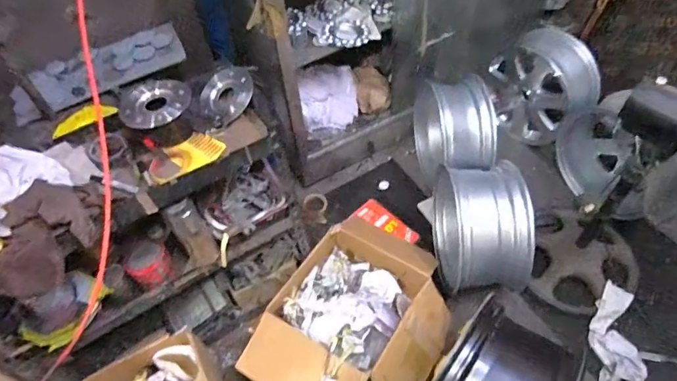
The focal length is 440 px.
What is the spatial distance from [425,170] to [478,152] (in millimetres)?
417

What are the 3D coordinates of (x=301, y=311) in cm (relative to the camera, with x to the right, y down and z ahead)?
(-11.2, 36.6, 133.7)

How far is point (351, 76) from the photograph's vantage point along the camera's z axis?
1823mm

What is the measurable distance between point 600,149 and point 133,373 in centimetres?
175.3

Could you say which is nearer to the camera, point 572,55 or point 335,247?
point 335,247

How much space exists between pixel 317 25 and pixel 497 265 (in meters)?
0.98

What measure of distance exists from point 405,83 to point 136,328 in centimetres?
128.9

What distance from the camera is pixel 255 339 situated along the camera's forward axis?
4.237 ft

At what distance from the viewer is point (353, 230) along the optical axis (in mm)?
1468

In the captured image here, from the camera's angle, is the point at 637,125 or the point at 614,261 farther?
the point at 614,261

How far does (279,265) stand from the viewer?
57.79 inches

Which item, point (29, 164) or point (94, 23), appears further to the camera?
point (94, 23)

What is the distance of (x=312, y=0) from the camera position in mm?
1660

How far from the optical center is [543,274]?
1.55m

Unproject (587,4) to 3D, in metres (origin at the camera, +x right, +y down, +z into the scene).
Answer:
(1.103, -0.824, 1.960)

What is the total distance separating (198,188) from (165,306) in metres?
0.59

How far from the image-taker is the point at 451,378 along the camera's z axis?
3.025ft

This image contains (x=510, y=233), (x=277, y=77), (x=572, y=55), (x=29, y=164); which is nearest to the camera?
(x=29, y=164)

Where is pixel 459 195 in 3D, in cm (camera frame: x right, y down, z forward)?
(34.5, 1.4, 126.2)

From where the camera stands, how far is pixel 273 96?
56.73 inches

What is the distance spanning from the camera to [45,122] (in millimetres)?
1343

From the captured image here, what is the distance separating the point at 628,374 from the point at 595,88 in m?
1.05

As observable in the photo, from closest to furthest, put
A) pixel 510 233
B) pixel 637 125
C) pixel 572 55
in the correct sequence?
pixel 637 125 → pixel 510 233 → pixel 572 55
